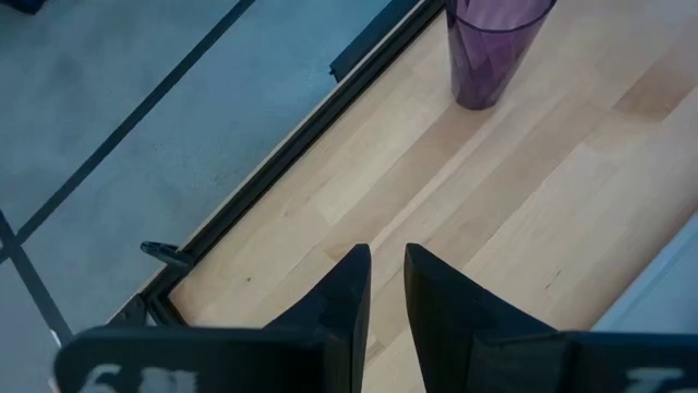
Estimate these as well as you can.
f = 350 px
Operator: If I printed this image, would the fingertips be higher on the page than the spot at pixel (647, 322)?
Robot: yes
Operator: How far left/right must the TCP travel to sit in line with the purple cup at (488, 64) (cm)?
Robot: 12 centimetres to the right
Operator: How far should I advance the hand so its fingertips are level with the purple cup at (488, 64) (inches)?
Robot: 10 inches
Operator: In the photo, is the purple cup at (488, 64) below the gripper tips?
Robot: no
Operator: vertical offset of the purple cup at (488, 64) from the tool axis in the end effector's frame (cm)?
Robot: 6 centimetres up
